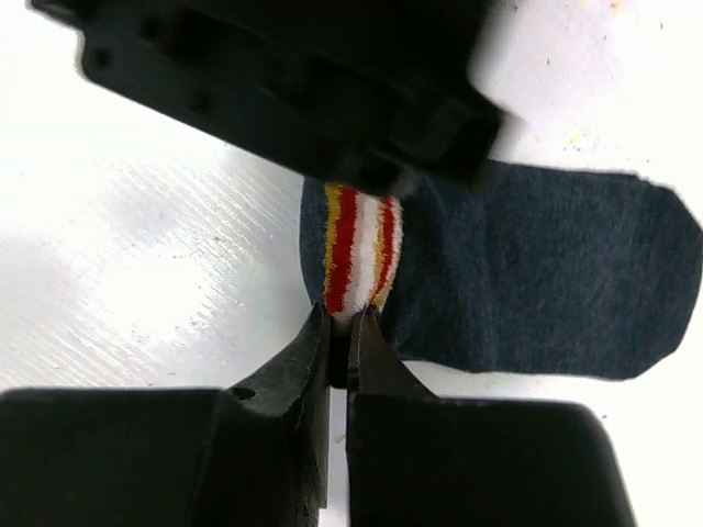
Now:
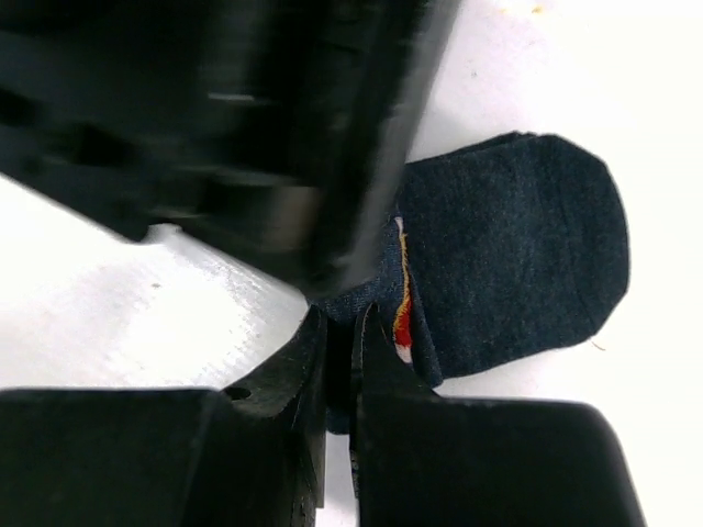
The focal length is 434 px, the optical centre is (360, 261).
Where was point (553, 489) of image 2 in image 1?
on the gripper
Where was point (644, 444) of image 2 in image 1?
[661, 429]
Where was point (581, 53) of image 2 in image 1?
[650, 53]
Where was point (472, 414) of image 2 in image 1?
on the gripper
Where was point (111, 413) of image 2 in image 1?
on the gripper
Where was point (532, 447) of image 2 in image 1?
on the gripper
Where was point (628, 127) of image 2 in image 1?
[683, 132]
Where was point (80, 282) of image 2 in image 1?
[136, 227]
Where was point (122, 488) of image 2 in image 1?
on the gripper
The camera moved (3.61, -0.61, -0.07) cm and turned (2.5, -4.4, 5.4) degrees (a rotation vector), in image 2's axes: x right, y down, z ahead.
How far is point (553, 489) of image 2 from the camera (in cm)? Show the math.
Match in image 1: it moves with the camera, so can't triangulate
Depth ~ 2.9 cm
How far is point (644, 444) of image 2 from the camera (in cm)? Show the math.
Match in image 1: (661, 429)
Lens distortion: small
With the camera's turn undone = (661, 429) rotated by (-2.5, 4.4, -5.4) degrees = (736, 429)
Shift in x = 736 - 644 = 92 px
Pixels from centre = 736 - 360 = 376 px
Depth = (focal length * move right - pixels from centre * move ahead) / shift = (434 * 3.61 - 376 * (-0.07)) / 92 = (1566.74 - (-26.32)) / 92 = 1593.06 / 92 = 17.3 cm
